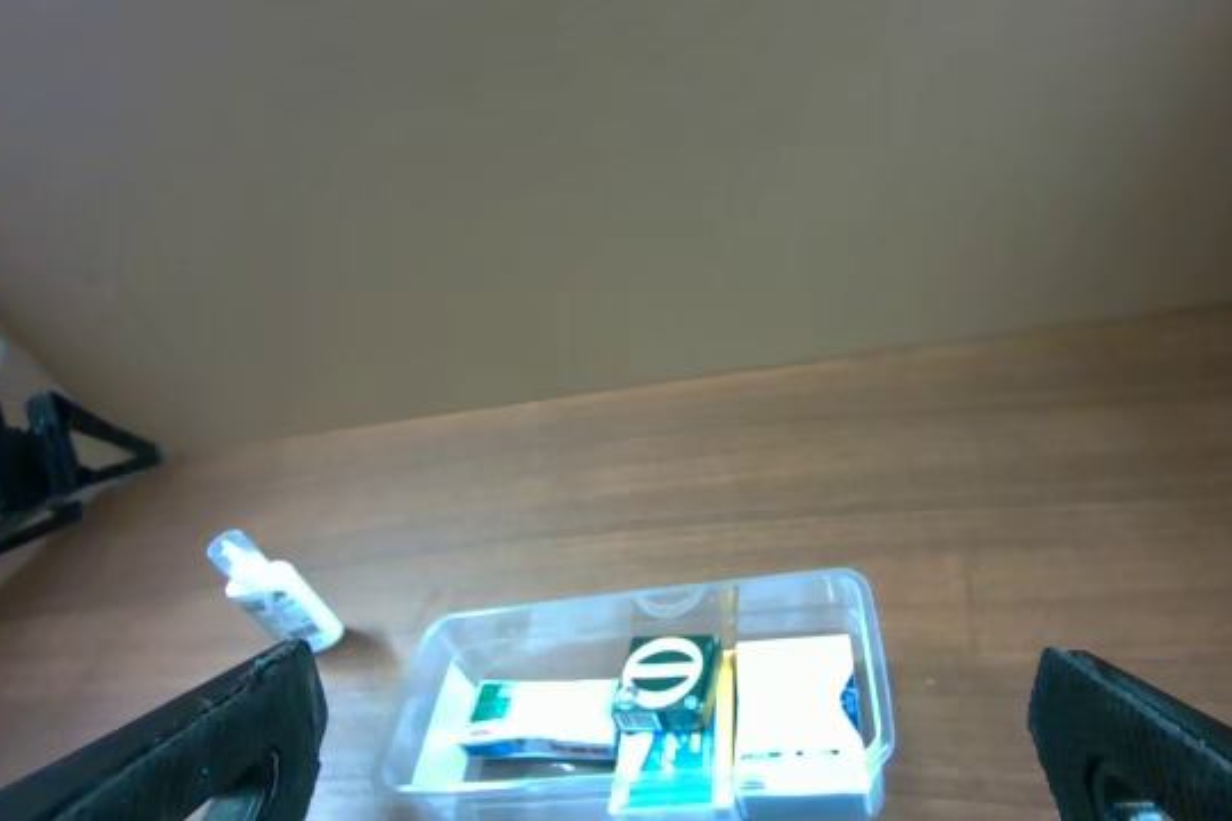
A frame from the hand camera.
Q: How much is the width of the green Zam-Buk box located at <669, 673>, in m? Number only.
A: 0.064
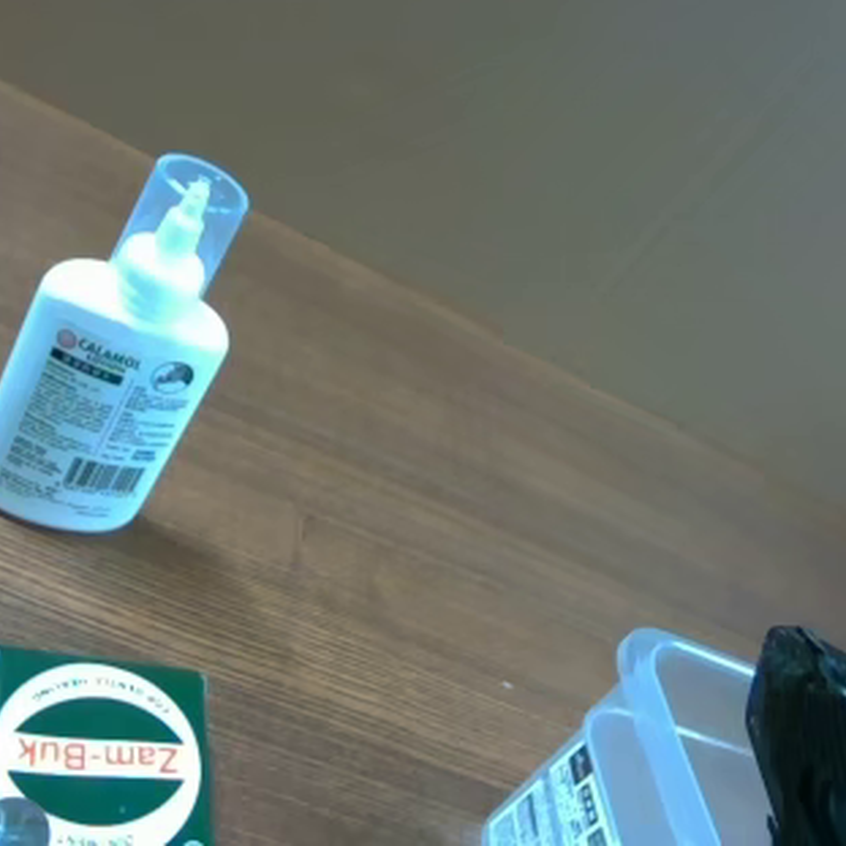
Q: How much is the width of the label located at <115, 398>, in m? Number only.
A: 0.049
